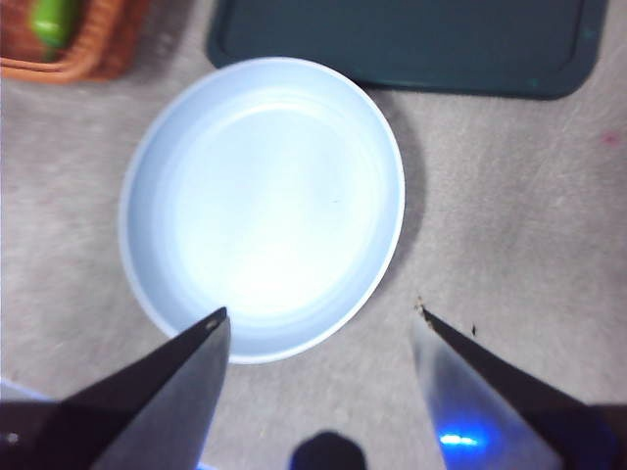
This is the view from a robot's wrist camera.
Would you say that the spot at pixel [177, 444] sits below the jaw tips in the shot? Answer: yes
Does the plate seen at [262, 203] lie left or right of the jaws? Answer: left
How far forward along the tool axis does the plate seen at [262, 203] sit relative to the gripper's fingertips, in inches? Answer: roughly 7.2 inches
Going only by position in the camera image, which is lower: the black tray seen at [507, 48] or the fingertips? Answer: the fingertips
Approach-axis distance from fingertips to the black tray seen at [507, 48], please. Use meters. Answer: roughly 0.183 meters
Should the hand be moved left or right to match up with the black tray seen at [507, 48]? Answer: right
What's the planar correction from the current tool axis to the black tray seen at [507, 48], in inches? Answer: 4.6 inches right, 3.2 inches up
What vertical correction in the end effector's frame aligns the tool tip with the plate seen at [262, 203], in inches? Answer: 0.8 inches down
